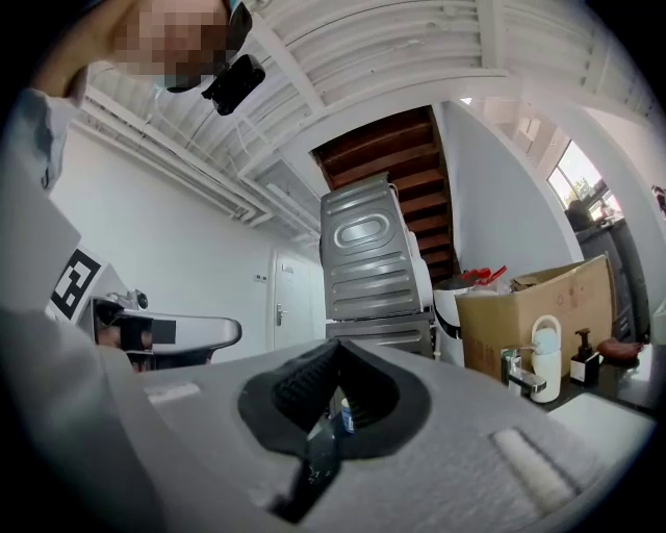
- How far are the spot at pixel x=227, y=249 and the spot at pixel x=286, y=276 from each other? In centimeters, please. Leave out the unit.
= 110.6
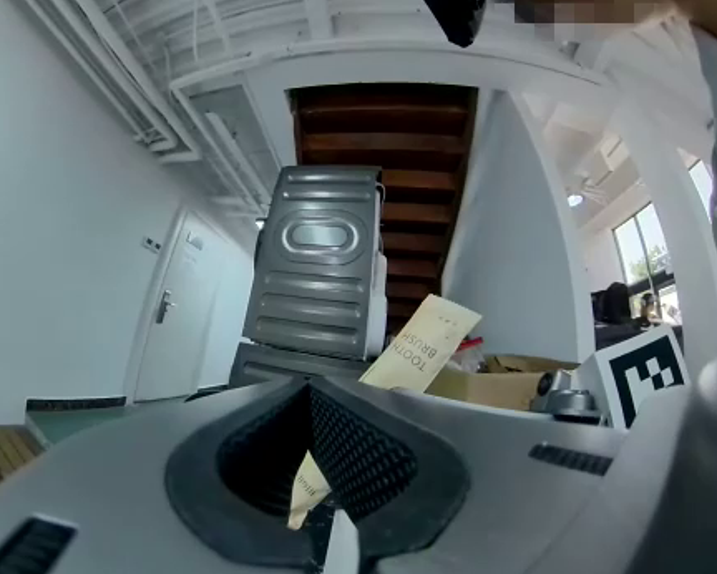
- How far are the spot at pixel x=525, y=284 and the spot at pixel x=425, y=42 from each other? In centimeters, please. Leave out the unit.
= 136.5
